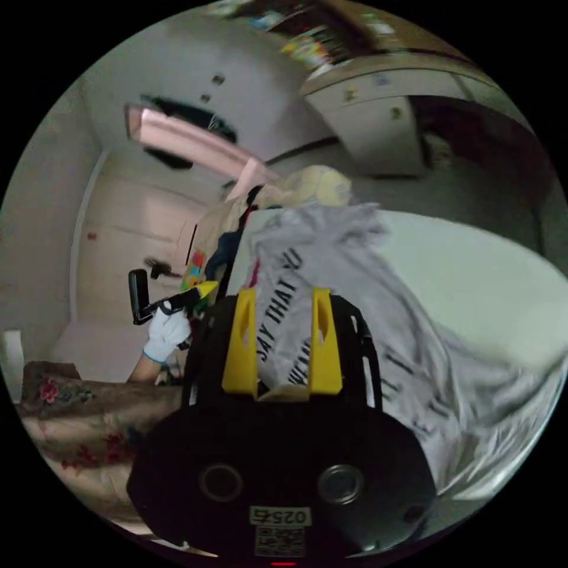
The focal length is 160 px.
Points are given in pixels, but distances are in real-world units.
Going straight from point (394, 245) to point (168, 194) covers 3166 millimeters.
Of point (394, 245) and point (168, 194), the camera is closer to point (394, 245).
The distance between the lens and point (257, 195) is 869 millimeters.
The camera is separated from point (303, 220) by 282 millimeters.
